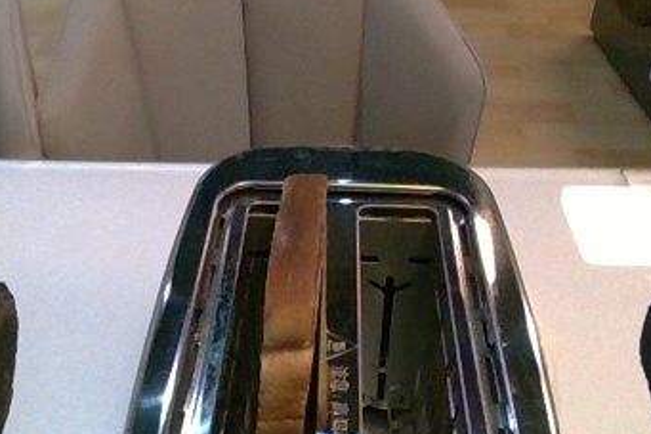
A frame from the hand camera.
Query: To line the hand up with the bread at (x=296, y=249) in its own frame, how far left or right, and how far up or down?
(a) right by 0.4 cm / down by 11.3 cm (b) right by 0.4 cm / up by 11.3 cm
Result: (a)
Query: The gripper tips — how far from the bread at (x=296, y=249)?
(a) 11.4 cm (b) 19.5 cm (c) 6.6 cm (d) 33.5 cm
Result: (b)
